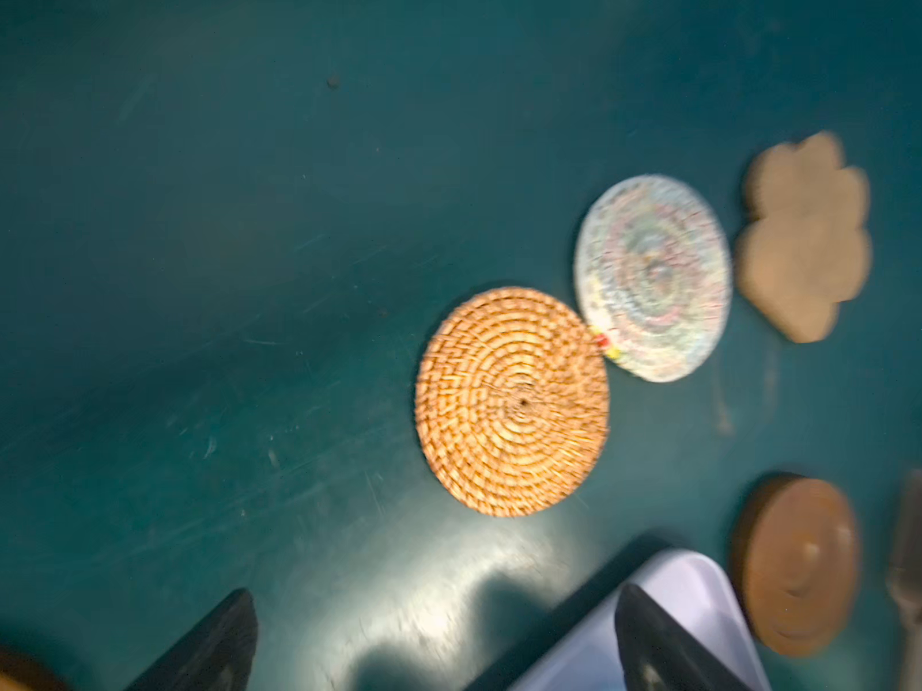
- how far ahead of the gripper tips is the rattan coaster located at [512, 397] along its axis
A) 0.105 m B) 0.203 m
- A
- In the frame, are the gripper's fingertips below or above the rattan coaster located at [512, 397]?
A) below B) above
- A
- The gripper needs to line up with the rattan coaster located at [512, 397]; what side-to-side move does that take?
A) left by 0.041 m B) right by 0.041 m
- B
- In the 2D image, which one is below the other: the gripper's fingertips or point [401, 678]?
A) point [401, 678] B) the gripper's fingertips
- A
